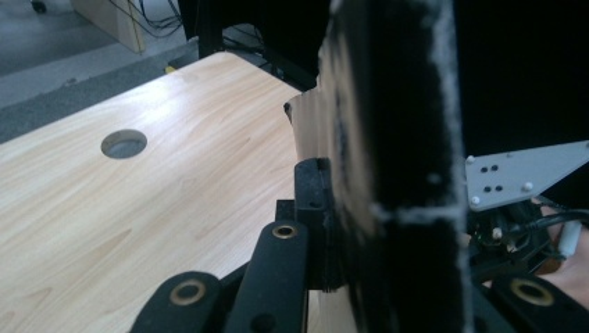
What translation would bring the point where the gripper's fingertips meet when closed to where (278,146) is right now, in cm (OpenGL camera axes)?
(-3.0, 3.2, -28.0)

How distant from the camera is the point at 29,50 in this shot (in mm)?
1346

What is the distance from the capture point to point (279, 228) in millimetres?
78

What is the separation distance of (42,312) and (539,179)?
15.16 inches

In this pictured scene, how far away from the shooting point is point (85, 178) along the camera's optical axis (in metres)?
0.316

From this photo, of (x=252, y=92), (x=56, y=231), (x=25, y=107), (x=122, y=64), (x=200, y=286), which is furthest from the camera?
(x=122, y=64)

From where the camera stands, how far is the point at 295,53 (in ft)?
4.597

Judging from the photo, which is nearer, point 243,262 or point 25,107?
point 243,262

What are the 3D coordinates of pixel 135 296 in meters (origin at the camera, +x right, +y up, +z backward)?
(-0.133, -0.110, -0.251)

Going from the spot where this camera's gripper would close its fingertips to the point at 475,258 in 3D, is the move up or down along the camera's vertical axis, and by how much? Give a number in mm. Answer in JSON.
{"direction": "down", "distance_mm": 71}

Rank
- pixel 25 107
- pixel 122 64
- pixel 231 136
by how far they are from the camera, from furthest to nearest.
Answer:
pixel 122 64 > pixel 25 107 > pixel 231 136

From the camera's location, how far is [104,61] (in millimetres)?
1388

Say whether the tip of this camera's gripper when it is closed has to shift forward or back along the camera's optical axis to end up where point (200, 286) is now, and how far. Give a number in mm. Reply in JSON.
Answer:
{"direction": "back", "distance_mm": 51}

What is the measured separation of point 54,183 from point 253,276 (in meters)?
0.341

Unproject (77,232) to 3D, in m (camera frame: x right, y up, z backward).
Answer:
(-0.202, -0.062, -0.278)

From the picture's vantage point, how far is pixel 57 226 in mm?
278

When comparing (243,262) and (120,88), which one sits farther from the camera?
(120,88)

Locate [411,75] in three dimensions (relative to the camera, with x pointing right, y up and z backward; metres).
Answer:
(0.016, 0.012, -0.041)

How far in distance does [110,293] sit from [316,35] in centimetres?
125.8

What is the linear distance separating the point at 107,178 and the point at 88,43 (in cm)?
152.0

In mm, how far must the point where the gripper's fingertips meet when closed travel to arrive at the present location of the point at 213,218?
224

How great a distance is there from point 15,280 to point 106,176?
115 millimetres

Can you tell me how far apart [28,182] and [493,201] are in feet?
1.390

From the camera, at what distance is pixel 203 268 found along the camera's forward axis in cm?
27.5

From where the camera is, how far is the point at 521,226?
21.8 cm

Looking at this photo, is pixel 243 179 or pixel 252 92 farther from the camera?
pixel 252 92

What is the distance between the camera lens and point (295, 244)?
0.233ft
